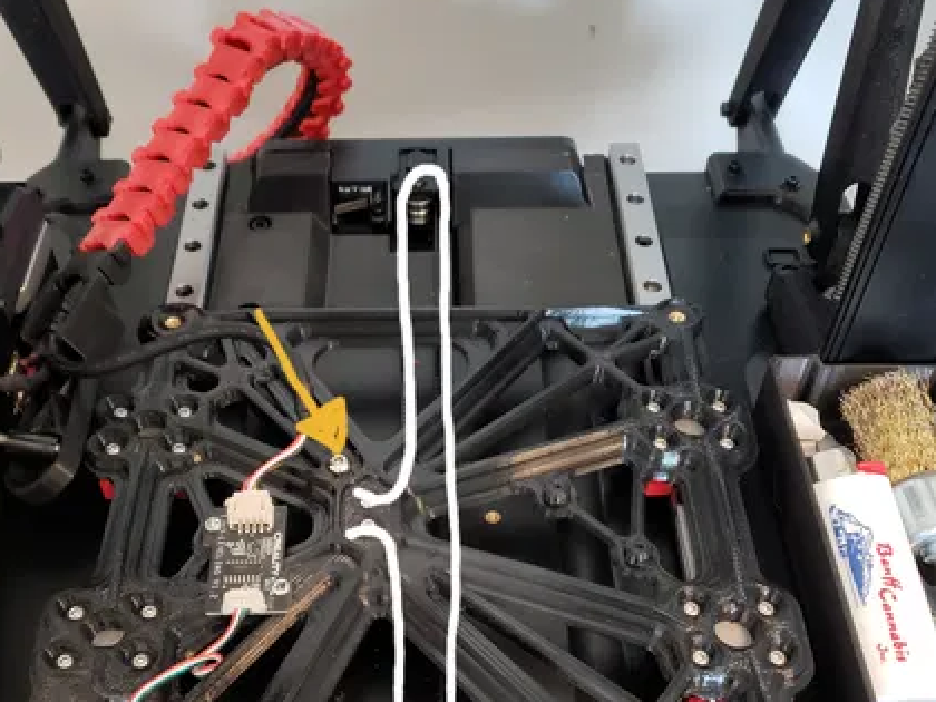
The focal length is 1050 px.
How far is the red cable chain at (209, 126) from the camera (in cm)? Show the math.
Opposite edges: (296, 17), (134, 257)
Physical span: about 11.3 cm
Span in the image = sqrt((296 - 134)^2 + (257 - 17)^2) = 290 px
Distance = focal length * physical span / span in the image = 1050 * 11.3 / 290 = 40.9 cm
